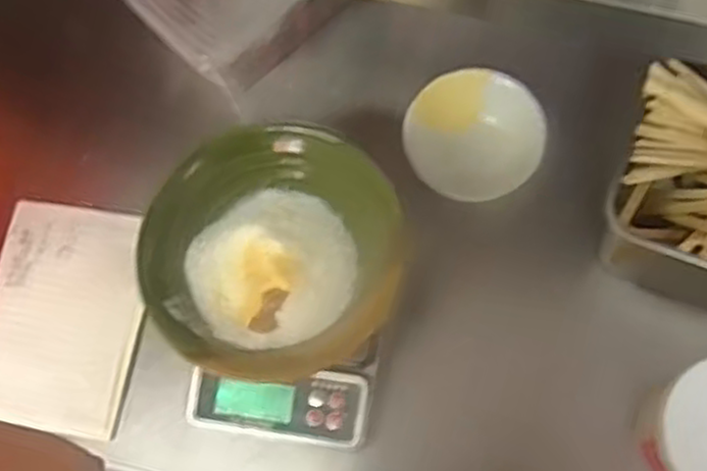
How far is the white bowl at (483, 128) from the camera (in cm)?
69.1
